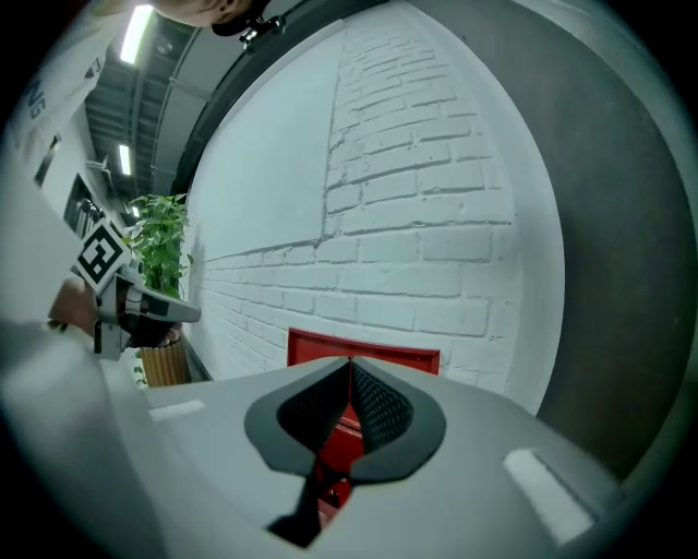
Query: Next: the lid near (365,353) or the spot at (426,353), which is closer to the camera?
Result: the spot at (426,353)
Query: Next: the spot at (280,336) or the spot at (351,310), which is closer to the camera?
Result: the spot at (351,310)
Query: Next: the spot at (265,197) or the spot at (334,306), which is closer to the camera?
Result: the spot at (334,306)
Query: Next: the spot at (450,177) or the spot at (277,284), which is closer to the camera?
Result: the spot at (450,177)
